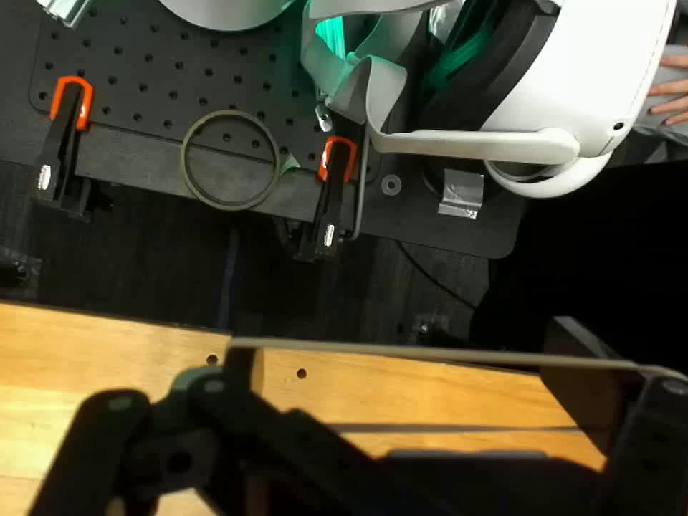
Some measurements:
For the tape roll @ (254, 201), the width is eight centimetres.
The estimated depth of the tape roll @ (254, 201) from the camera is forty-five centimetres.
